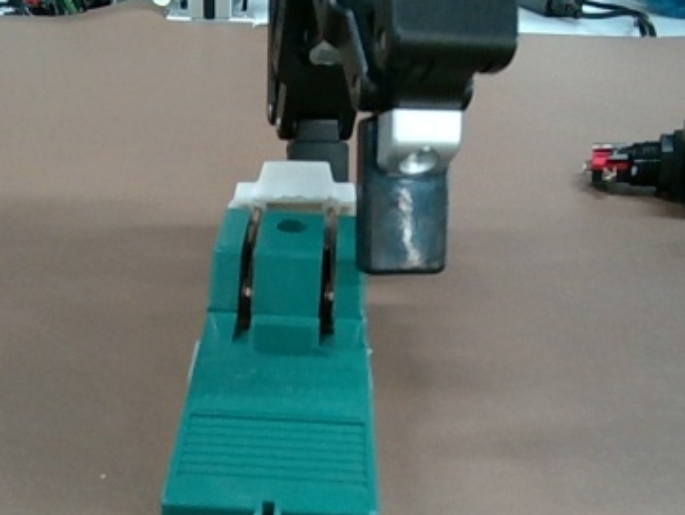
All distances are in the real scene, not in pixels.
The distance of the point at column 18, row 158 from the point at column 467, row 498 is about 11.5 in.
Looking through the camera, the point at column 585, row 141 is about 17.7 in away.
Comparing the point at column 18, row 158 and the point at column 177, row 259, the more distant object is the point at column 18, row 158.
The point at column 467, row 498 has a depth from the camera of 7.2 in.
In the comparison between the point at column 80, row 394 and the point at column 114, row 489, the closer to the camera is the point at column 114, row 489.
